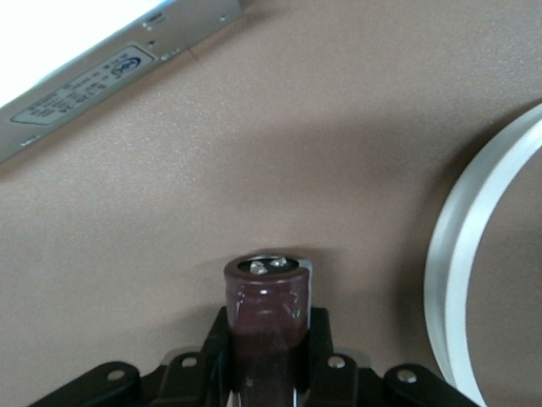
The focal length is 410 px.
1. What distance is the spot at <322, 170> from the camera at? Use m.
About 0.158 meters from the camera.
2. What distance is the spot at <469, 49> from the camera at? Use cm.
Roughly 14.8 centimeters from the viewpoint.
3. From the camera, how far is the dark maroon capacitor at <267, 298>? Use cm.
Roughly 13.2 centimeters from the viewpoint.
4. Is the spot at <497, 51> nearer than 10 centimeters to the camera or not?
no
